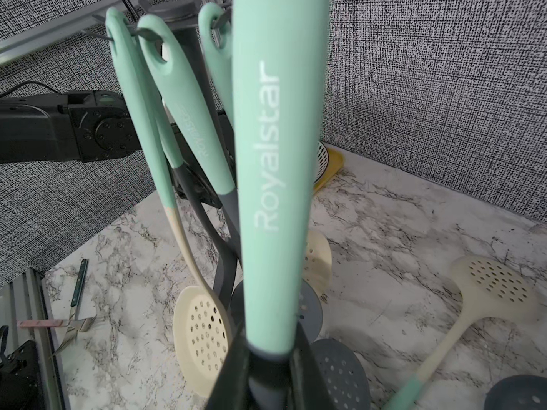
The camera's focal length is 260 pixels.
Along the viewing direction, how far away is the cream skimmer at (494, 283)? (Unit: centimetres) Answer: 36.8 cm
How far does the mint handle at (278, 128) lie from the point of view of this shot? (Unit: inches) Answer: 1.8 in
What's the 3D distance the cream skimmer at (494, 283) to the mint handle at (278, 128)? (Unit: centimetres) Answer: 45.9 cm
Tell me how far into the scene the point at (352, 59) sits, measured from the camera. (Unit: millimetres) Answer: 531 mm
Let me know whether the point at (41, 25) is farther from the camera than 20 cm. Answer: Yes
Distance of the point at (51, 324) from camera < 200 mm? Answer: No
